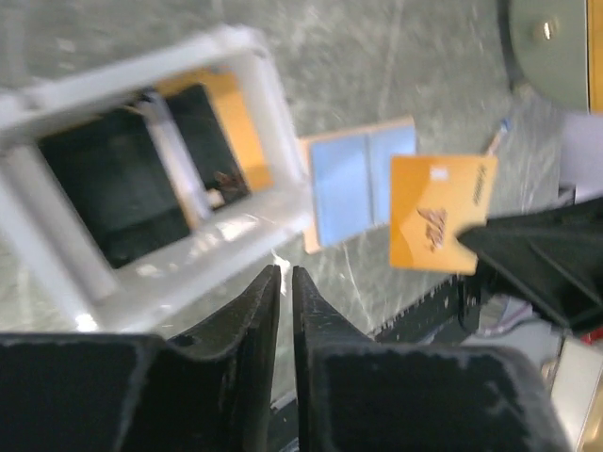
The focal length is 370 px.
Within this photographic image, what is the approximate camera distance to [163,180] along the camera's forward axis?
243 millimetres

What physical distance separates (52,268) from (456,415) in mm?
179

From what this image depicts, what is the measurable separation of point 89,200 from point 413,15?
0.343 metres

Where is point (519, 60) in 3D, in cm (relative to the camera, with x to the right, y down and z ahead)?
(27.5, -21.1, 45.8)

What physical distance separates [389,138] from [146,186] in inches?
9.70

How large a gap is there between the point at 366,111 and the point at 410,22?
4.16 inches

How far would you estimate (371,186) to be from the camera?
37.3cm

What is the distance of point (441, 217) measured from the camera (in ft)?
0.691

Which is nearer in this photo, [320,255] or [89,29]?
[89,29]

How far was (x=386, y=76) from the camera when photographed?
361 mm

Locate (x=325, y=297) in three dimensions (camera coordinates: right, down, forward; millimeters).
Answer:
(25, 69, 370)

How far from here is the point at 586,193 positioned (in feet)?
2.271

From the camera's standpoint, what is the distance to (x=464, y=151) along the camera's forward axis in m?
0.465

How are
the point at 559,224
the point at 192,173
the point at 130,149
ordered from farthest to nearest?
1. the point at 192,173
2. the point at 130,149
3. the point at 559,224

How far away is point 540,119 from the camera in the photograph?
570 millimetres

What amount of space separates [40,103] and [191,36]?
0.133m

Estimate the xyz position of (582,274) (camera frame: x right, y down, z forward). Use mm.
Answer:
(157, 26, 203)

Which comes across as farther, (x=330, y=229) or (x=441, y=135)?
(x=441, y=135)

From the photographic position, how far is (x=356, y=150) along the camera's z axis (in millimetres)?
349

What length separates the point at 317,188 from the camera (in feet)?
1.077

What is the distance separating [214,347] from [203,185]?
0.205m

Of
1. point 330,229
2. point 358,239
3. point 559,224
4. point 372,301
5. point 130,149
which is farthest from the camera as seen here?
point 372,301

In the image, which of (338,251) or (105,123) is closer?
(105,123)
